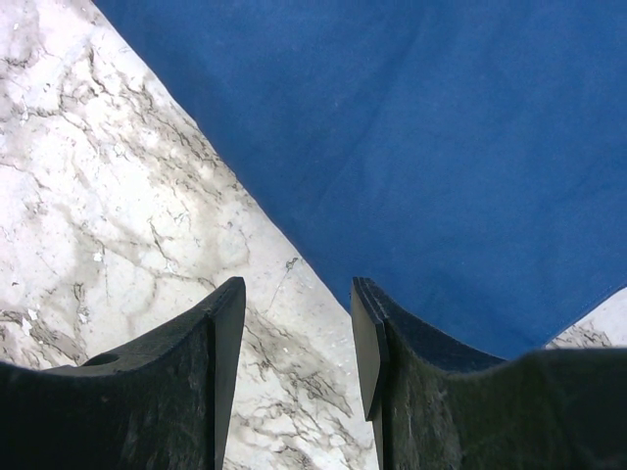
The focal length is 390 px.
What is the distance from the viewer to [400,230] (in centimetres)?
21.9

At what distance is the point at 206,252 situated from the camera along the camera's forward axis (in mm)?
249

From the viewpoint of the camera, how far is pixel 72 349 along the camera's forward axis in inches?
10.56

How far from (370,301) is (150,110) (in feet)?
0.651

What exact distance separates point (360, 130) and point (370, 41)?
4.3 cm

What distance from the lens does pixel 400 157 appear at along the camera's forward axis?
210 millimetres

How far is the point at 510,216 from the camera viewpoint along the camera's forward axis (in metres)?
0.213

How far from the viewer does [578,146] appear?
0.672 feet

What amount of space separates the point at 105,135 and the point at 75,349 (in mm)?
149

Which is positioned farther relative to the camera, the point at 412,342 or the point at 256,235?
the point at 256,235

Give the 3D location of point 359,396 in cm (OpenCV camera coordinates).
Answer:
(2.9, 10.5, 25.3)

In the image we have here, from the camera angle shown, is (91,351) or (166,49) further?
(91,351)

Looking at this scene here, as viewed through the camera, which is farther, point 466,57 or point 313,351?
point 313,351

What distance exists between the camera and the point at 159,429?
6.4 centimetres

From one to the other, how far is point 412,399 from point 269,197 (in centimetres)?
16.3

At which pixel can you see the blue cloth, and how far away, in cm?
(411, 147), 20.9 cm

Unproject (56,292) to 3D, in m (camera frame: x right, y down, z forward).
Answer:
(-0.179, 0.038, 0.263)

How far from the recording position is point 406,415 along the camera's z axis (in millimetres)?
70
